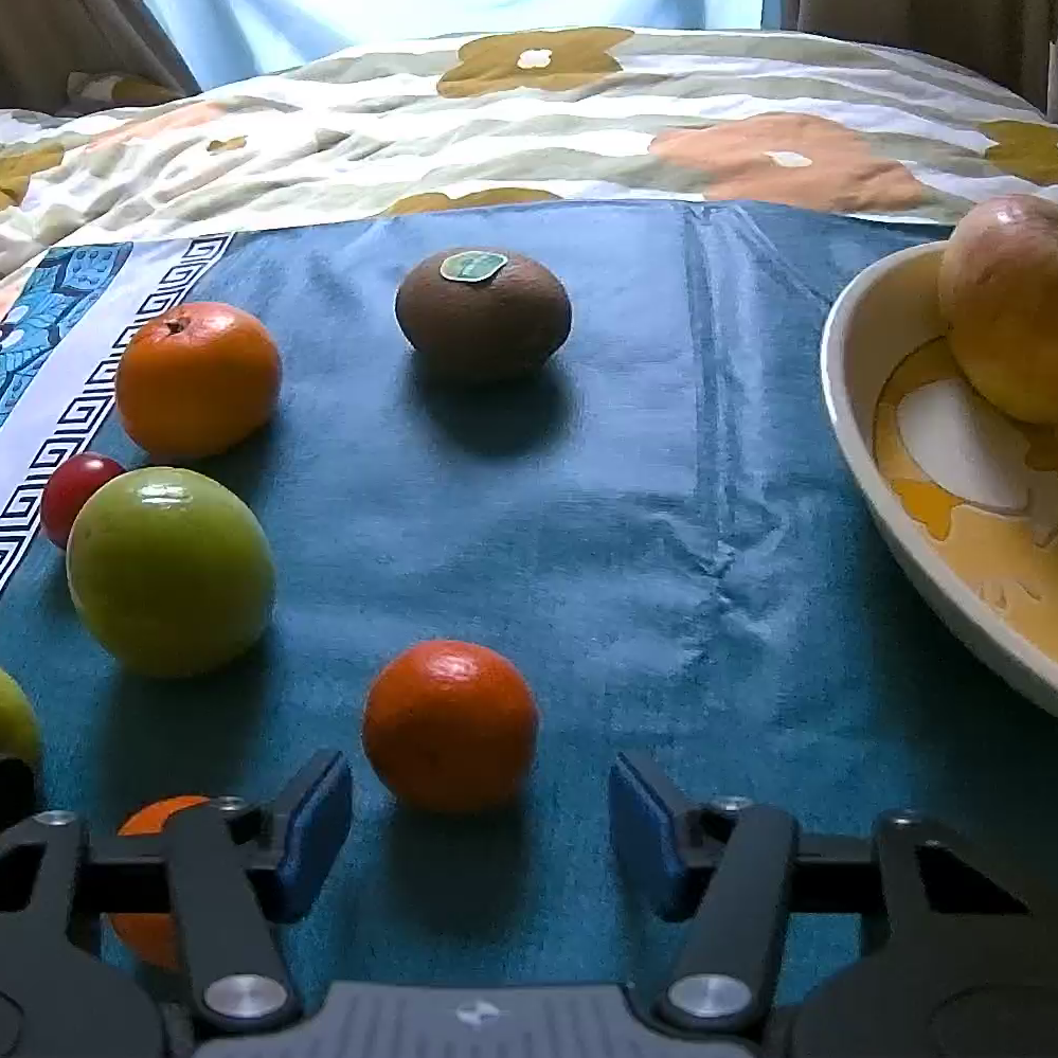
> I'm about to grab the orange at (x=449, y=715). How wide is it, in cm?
around 3.2 centimeters
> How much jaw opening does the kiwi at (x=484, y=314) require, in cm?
around 5.7 centimeters
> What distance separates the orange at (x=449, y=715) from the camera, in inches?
around 5.4 inches
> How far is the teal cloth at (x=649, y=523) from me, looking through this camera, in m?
around 0.211 meters
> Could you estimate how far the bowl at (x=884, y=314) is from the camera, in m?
around 0.215 meters
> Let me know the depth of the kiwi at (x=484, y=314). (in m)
around 0.235 meters
